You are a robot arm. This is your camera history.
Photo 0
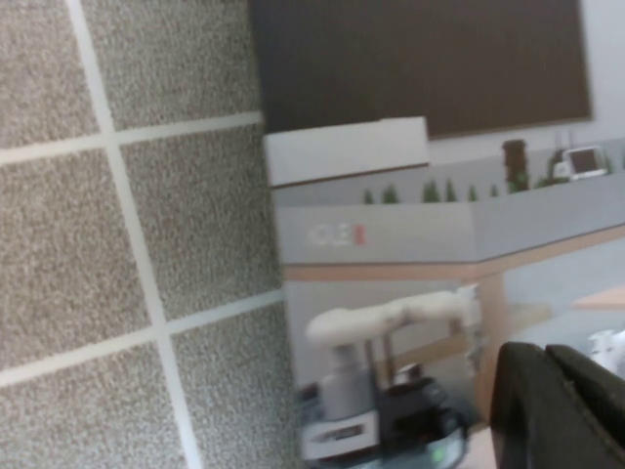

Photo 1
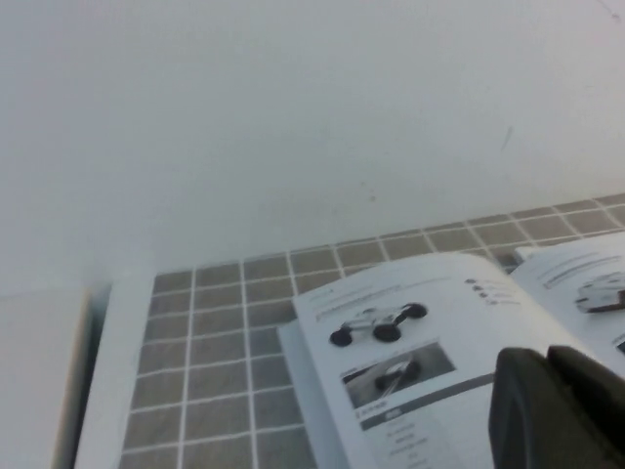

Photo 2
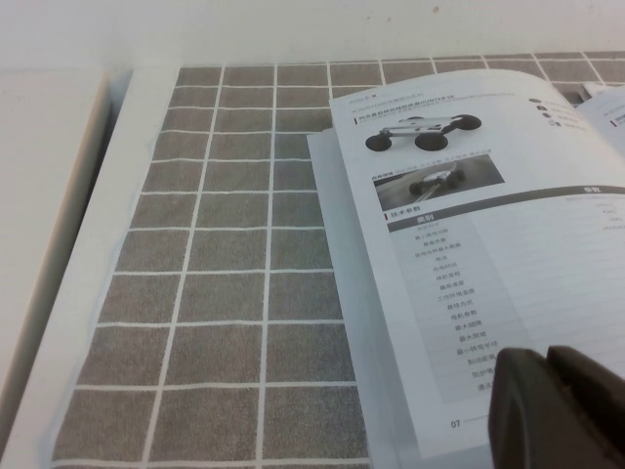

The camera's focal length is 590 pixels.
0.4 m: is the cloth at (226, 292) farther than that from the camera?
No.
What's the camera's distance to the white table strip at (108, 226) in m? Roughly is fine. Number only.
0.39
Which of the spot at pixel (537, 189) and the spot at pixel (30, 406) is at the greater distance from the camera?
spot at pixel (537, 189)
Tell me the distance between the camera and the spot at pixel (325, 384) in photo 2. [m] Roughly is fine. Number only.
0.29
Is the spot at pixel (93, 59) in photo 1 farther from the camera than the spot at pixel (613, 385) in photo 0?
Yes.
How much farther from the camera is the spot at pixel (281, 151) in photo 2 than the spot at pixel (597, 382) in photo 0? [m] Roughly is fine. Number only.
0.36
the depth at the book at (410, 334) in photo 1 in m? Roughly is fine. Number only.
0.43
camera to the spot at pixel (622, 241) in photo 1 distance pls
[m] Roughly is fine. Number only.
0.54
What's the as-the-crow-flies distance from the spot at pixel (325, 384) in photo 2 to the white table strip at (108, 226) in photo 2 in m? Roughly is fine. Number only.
0.19
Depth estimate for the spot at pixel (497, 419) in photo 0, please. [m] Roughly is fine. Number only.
0.11
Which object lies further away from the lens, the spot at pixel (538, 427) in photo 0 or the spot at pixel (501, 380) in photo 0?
spot at pixel (501, 380) in photo 0
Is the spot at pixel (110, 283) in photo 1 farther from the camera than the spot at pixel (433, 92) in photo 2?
Yes.
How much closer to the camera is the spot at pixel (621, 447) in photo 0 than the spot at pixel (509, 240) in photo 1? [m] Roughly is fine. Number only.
0.55
